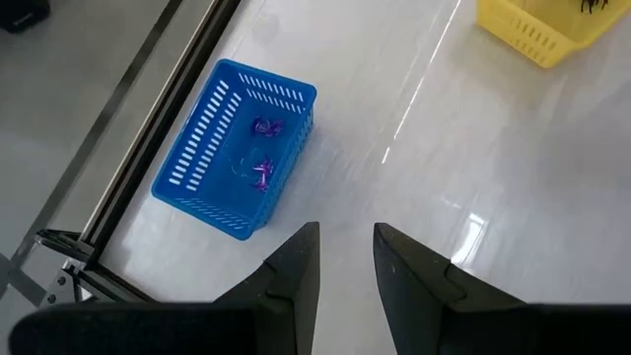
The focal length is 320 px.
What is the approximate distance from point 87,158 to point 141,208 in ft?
4.655

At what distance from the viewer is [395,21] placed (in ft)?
1.158

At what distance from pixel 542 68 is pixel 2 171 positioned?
2193 mm

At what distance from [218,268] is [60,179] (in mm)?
1600

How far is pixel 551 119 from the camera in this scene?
0.972 ft

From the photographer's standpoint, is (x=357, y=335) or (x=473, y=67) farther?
(x=473, y=67)

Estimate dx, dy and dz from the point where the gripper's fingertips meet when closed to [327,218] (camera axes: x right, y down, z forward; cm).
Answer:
(-0.1, 1.9, 21.0)

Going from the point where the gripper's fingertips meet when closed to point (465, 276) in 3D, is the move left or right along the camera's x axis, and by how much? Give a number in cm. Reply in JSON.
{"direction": "right", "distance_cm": 2.2}

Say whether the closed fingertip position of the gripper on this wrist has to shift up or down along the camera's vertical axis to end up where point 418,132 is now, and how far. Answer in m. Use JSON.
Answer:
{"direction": "up", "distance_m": 0.067}

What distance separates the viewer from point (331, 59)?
359mm

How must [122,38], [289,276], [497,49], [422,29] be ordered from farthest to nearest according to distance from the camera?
[122,38]
[422,29]
[497,49]
[289,276]

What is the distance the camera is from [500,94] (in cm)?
31.1

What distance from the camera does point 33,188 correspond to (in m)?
1.506

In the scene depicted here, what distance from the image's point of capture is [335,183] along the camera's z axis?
12.82 inches

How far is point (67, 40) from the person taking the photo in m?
1.677

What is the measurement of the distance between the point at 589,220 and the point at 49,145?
2.014m

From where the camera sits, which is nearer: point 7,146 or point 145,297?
point 145,297

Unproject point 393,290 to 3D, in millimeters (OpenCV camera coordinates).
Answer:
(20, 29, 84)

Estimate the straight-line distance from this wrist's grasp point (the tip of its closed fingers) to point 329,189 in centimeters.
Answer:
21.6

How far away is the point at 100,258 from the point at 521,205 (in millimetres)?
444

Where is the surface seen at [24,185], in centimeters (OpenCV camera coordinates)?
(-141.9, 2.6, 152.3)

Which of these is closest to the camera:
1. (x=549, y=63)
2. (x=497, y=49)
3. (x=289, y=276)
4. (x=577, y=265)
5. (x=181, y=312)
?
(x=181, y=312)

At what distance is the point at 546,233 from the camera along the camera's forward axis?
27.6 centimetres

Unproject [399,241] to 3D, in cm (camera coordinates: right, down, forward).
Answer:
(2.3, 1.7, 9.0)

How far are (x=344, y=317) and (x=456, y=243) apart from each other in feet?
0.405

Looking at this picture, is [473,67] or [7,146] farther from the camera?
[7,146]

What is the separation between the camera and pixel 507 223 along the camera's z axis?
28.4cm
